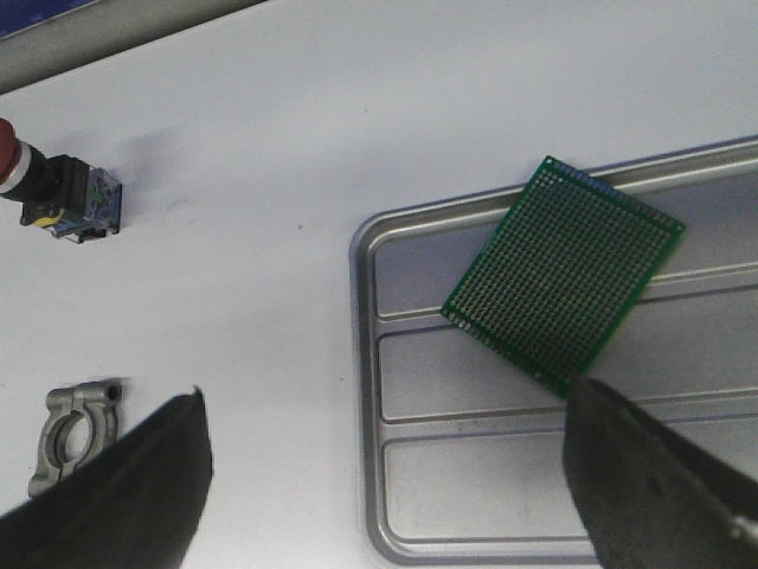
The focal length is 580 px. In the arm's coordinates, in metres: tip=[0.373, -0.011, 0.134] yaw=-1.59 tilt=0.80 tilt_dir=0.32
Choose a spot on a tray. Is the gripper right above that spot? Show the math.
Tray: at (462, 433)
Spot straight below the gripper: (496, 467)
Offset right in the picture ≈ -0.012 m
Offset up in the picture ≈ 0.013 m
Picture right, in the arm's axes = (cos(yaw), sin(yaw)) = (cos(-1.59), sin(-1.59)) = (-0.019, -1.000)
Picture up, in the arm's axes = (-sin(yaw), cos(yaw)) = (1.000, -0.019)
Move = offset right * picture right + offset up * picture up = -0.012 * (-0.019, -1.000) + 0.013 * (1.000, -0.019) = (0.013, 0.012) m
New position = tip + move = (0.373, -0.011) + (0.013, 0.012) = (0.386, 0.001) m
Length of the move = sqrt(0.013^2 + 0.012^2) = 0.018 m
Lined up (within 0.02 m)? 0.018 < 0.02, so yes
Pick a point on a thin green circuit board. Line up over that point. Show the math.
Thin green circuit board: at (570, 260)
Spot straight below the gripper: (496, 467)
Offset right in the picture ≈ 0.038 m
Offset up in the picture ≈ 0.078 m
Picture right, in the arm's axes = (cos(yaw), sin(yaw)) = (cos(-1.59), sin(-1.59)) = (-0.019, -1.000)
Picture up, in the arm's axes = (-sin(yaw), cos(yaw)) = (1.000, -0.019)
Move = offset right * picture right + offset up * picture up = 0.038 * (-0.019, -1.000) + 0.078 * (1.000, -0.019) = (0.077, -0.039) m
New position = tip + move = (0.373, -0.011) + (0.077, -0.039) = (0.450, -0.050) m
Length of the move = sqrt(0.077^2 + (-0.039)^2) = 0.086 m
Lined up already (within 0.02 m)? 0.086 >= 0.02, so no
